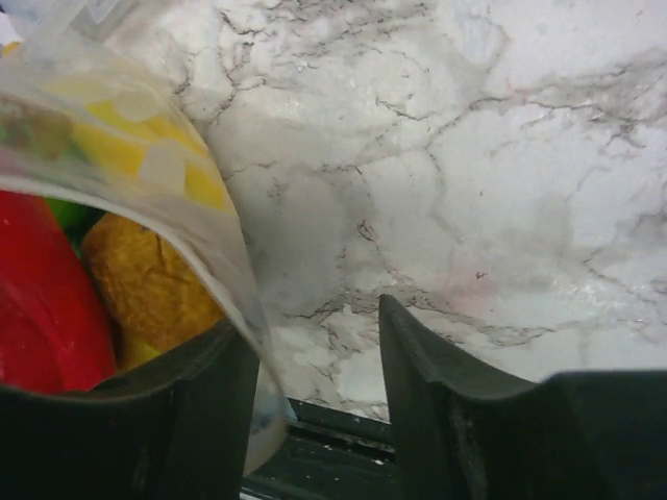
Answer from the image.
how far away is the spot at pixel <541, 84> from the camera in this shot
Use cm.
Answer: 19.7 cm
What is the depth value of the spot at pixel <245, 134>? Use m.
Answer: 0.255 m
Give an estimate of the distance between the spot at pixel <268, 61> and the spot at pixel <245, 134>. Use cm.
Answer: 4.5 cm
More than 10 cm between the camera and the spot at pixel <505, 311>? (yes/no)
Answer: Yes
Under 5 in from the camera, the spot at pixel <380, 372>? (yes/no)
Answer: No
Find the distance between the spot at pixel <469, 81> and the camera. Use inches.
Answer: 8.2 in
